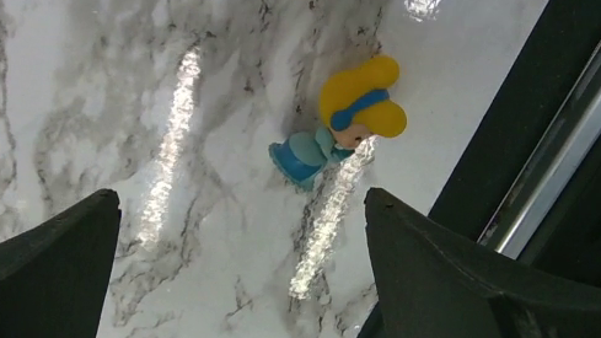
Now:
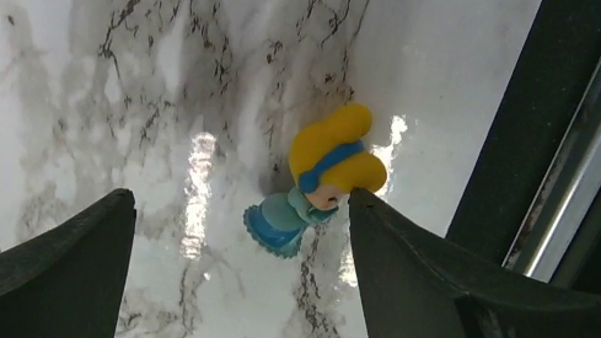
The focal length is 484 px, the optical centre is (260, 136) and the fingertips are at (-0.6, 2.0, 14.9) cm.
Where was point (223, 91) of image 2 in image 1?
[263, 29]
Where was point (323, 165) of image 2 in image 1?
[357, 106]
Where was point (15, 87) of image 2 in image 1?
out of view
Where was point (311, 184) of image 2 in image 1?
[343, 123]
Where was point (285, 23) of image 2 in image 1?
out of view
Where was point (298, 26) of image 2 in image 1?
out of view
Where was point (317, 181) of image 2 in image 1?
[350, 120]
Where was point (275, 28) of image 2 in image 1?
out of view
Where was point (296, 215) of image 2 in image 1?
[320, 152]
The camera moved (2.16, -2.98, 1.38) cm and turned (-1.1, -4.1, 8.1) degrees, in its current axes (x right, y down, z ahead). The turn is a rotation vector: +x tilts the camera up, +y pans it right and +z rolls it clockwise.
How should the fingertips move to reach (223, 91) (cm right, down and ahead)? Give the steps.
In image 1: (263, 29)
Lens distortion: small
With the camera's turn undone = (263, 29) rotated by (1.1, 4.1, -8.1) degrees = (282, 17)
Shift in y = 17 - 91 = -74 px
Pixels from centre = 17 - 136 = -119 px
Depth = (focal length * move down - pixels from centre * move ahead) / shift = (484 * (-2.98) - (-119) * 1.38) / (-74) = (-1442.32 - (-164.22)) / (-74) = -1278.1 / (-74) = 17.3 cm
Right of the camera = (x - centre x) * depth / focal length = (223 - 260) * 17.3 / 484 = -1.3 cm
Down from the camera = (y - centre y) * depth / focal length = (91 - 136) * 17.3 / 484 = -1.6 cm
From the fingertips = (right, down, depth) - fingertips = (-1.3, -1.6, 17.3) - (-0.6, 2.0, 14.9) = (-0.7, -3.6, 2.4) cm
Between the fingers? no
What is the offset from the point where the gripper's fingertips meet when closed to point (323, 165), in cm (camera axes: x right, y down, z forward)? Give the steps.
In image 1: (357, 106)
Lens distortion: small
With the camera's turn undone = (357, 106) rotated by (1.1, 4.1, -8.1) degrees = (388, 80)
Shift in y = 80 - 165 = -85 px
Pixels from centre = 80 - 136 = -56 px
Depth = (focal length * move down - pixels from centre * move ahead) / shift = (484 * (-2.98) - (-56) * 1.38) / (-85) = (-1442.32 - (-77.28)) / (-85) = -1365.04 / (-85) = 16.1 cm
Right of the camera = (x - centre x) * depth / focal length = (323 - 260) * 16.1 / 484 = 2.1 cm
Down from the camera = (y - centre y) * depth / focal length = (165 - 136) * 16.1 / 484 = 1.0 cm
From the fingertips = (right, down, depth) - fingertips = (2.1, 1.0, 16.1) - (-0.6, 2.0, 14.9) = (2.7, -1.0, 1.2) cm
Between the fingers? maybe
